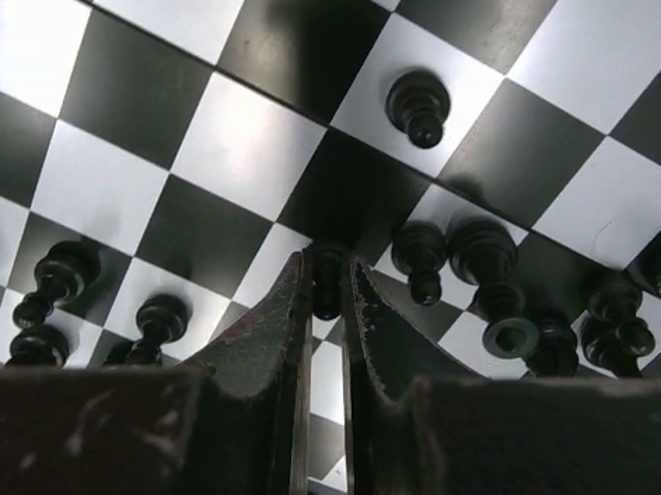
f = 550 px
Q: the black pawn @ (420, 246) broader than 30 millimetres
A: No.
